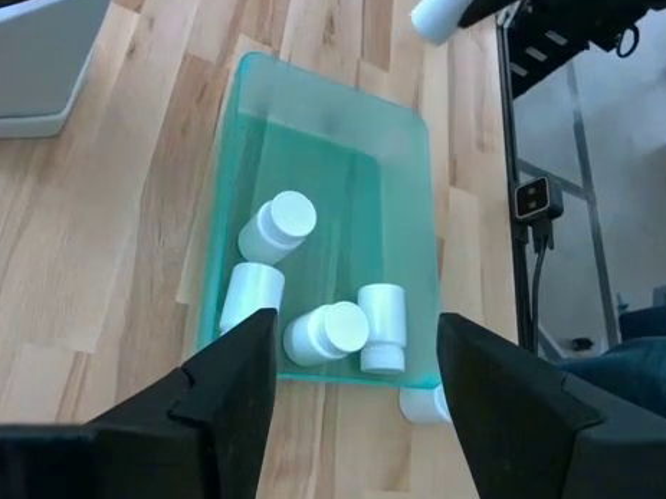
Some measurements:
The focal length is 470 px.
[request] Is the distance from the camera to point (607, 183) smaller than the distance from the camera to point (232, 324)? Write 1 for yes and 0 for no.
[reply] 0
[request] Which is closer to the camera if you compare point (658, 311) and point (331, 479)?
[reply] point (331, 479)
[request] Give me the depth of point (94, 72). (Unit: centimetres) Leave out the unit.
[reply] 37.3
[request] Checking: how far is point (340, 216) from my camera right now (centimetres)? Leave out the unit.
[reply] 44.7
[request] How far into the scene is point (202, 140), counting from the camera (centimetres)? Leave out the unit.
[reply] 40.1
